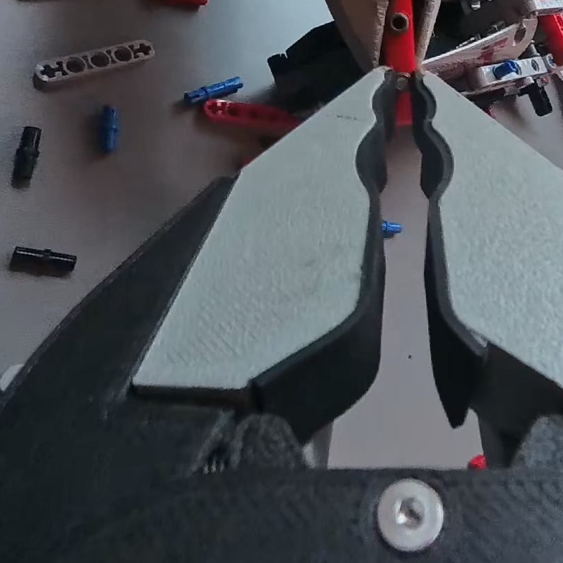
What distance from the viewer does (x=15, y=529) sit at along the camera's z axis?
2.63 inches

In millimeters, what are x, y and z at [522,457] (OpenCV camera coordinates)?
(25, 17, 61)

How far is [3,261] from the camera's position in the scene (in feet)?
0.62

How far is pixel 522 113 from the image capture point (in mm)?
307

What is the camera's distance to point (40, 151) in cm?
19.4

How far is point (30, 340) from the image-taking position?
191mm

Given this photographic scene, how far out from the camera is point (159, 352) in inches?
3.04

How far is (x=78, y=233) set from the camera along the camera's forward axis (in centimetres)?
19.7

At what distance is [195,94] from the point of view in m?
0.21

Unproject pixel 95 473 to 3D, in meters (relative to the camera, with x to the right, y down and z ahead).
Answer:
(-0.017, 0.017, 0.069)

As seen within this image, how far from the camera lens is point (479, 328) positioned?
2.81 inches
